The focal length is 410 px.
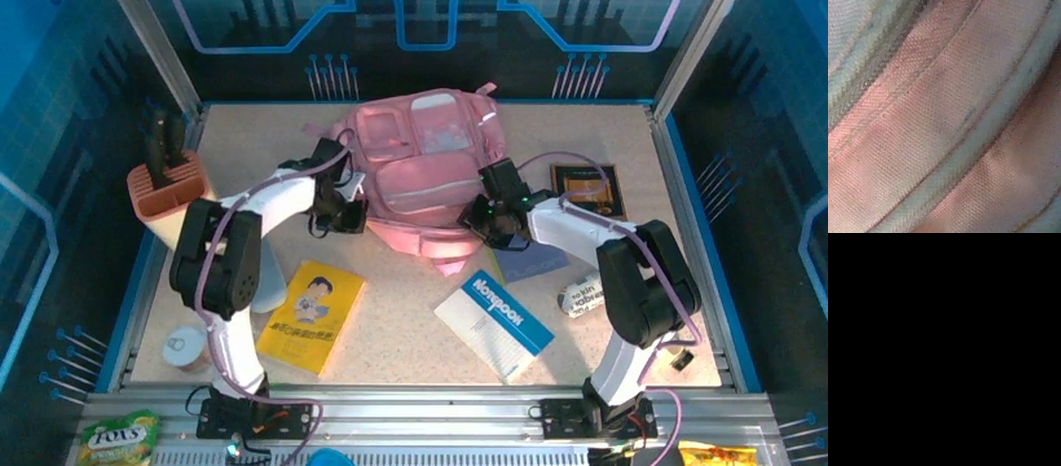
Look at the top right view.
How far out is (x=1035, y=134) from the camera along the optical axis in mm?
94

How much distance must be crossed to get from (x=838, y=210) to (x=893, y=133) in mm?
30

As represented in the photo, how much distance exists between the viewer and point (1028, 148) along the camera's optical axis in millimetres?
95

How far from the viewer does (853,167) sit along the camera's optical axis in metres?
0.115

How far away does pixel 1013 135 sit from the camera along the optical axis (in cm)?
10.0

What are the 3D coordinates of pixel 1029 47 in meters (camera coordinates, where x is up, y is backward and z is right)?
(0.015, -0.086, 0.018)

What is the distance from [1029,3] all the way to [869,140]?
54 millimetres

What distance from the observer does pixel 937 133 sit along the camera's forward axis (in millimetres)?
101

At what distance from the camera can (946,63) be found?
3.89 inches

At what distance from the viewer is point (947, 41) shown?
9.8 centimetres

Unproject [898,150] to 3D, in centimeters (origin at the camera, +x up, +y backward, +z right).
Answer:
(-0.8, -10.7, -1.1)

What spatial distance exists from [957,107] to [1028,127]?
1.7 centimetres

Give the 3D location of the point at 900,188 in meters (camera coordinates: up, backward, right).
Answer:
(-0.018, -0.108, -0.011)

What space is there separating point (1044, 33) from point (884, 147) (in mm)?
50

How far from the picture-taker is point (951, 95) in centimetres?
9.8

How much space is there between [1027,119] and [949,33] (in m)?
0.027

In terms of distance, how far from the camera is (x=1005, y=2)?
88mm
